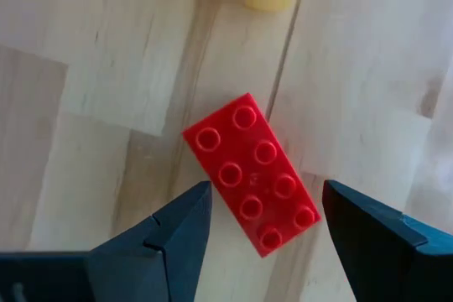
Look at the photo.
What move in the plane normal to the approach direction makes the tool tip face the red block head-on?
Left 8 mm / up 8 mm.
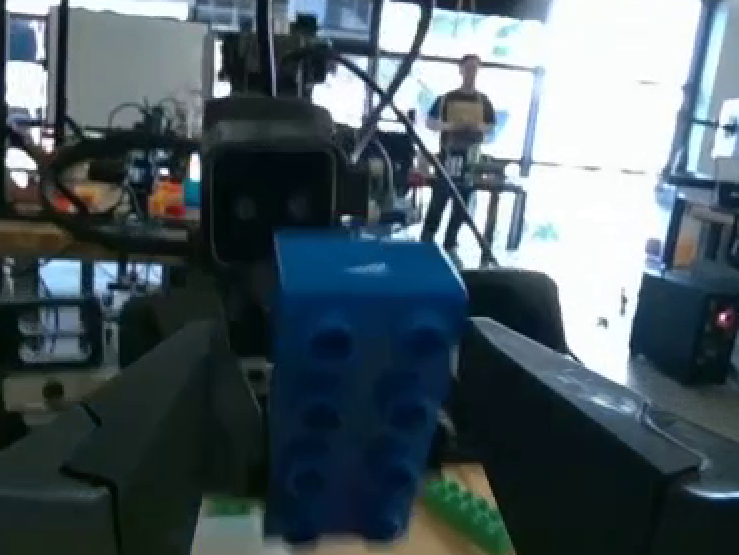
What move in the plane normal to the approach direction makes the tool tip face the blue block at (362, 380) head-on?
Right 1 mm / down 5 mm.
